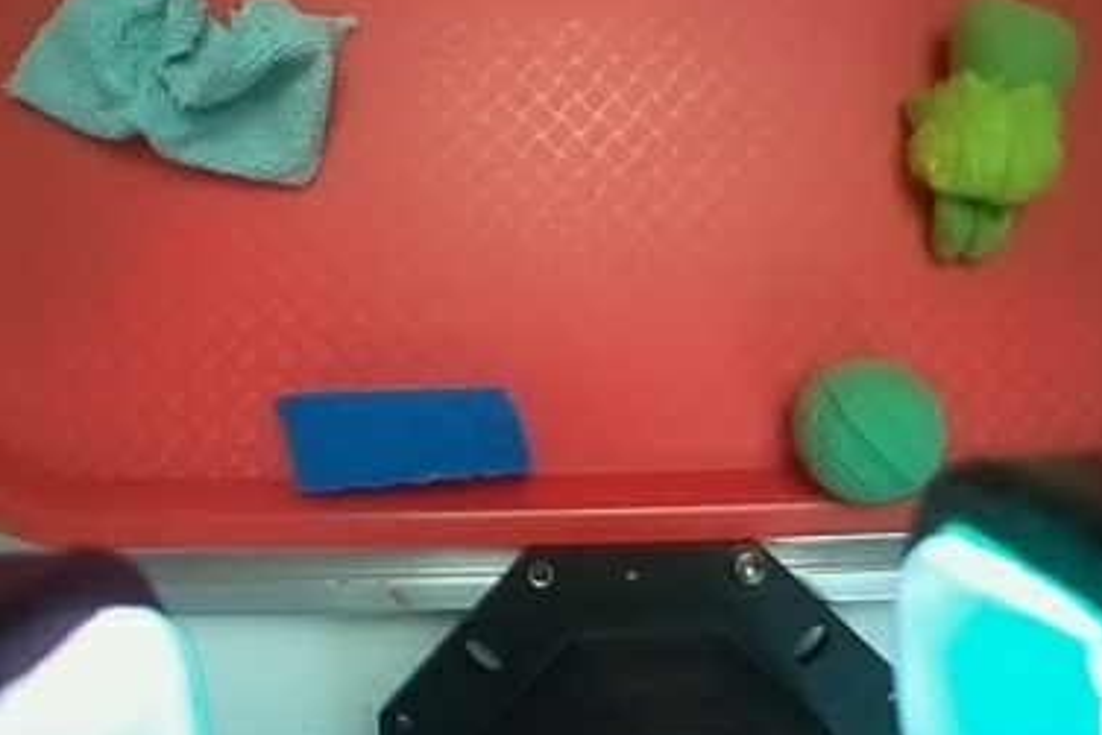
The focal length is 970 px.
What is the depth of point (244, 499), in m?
0.28
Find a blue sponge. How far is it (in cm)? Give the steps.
Pixel: (400, 434)
Edges: (289, 444), (526, 436)
Size in pixels = √((526 - 289)² + (444 - 436)²) = 237 px
Physical size ≈ 7.0 cm
Depth = focal length × physical size / size in pixels = 970 × 7.0 / 237 = 28.6 cm
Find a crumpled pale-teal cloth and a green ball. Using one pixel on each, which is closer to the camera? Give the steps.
Crumpled pale-teal cloth: at (186, 80), depth ≈ 29.0 cm
Green ball: at (868, 428), depth ≈ 25.7 cm
Compare the depths: 25.7 < 29.0
Answer: green ball
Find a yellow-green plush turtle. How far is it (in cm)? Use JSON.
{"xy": [992, 121], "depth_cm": 27.1}
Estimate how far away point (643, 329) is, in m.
0.30
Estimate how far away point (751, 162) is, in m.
0.30
